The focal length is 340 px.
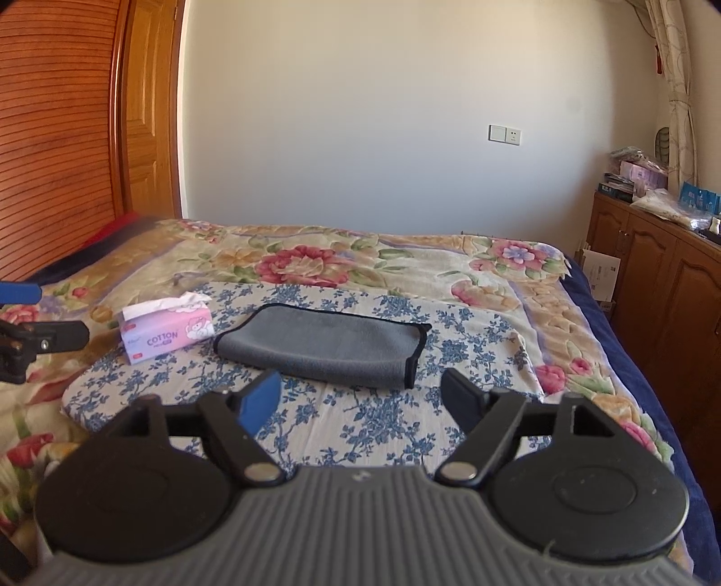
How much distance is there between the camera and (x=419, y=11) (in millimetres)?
1222

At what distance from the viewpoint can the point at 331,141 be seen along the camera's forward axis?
1627 millimetres

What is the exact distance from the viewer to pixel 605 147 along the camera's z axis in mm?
1318

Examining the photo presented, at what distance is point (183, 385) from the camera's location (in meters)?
0.393

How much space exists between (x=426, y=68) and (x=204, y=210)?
61.43 inches

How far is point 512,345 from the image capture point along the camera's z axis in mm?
514

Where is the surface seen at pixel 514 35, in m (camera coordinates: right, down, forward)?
(0.776, -1.329, 1.182)

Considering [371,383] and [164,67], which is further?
[164,67]

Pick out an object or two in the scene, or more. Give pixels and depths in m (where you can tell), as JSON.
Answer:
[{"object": "wooden cabinet", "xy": [654, 289]}, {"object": "pink tissue pack", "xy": [167, 334], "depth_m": 0.440}]

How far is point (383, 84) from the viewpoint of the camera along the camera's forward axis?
4.745 ft

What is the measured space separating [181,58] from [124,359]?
202.5 cm

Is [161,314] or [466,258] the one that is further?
[466,258]

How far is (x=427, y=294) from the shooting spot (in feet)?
2.381

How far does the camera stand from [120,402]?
0.341 m

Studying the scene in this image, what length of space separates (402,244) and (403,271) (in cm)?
17.2

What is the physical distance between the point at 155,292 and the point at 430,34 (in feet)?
5.451

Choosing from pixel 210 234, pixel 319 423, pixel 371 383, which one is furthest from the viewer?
pixel 210 234

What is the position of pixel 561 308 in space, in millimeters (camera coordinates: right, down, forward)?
(463, 28, 681)
